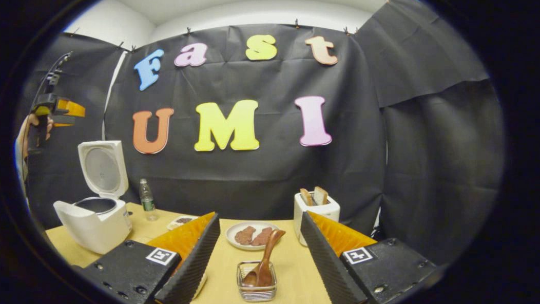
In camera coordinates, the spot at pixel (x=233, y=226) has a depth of 59.0 cm.
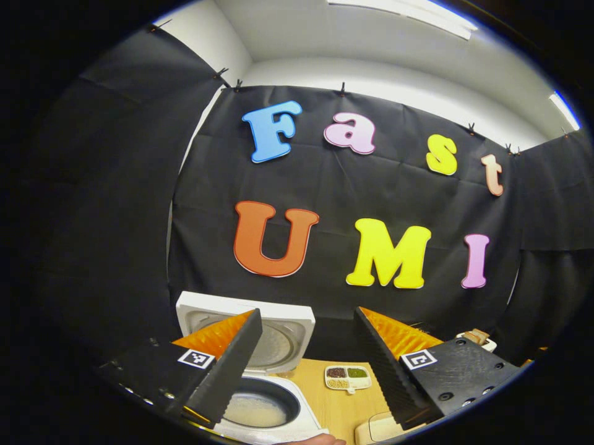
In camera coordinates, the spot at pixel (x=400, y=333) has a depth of 9.0 cm.
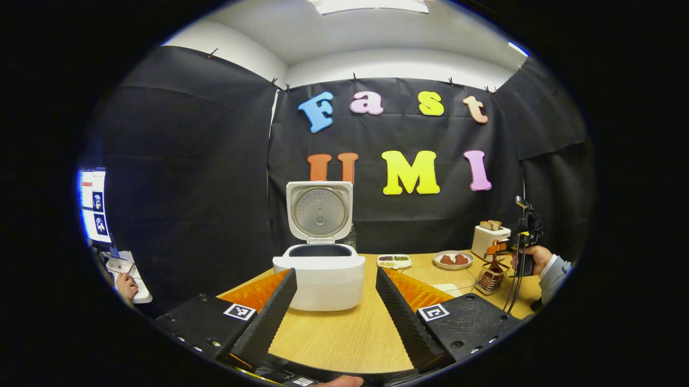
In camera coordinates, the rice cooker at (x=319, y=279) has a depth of 32.4 cm.
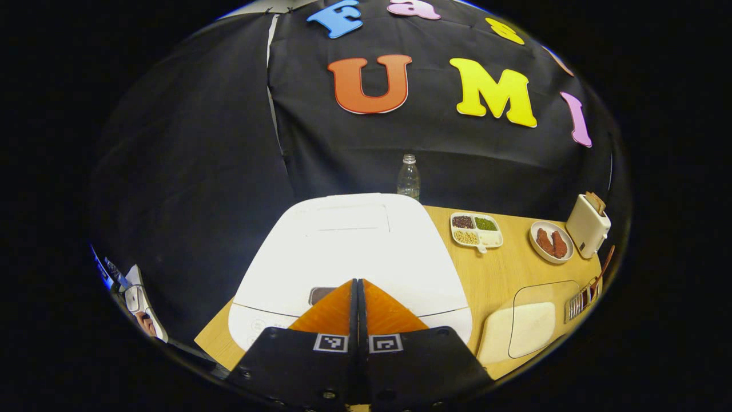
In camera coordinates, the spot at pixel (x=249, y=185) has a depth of 62.0 cm.
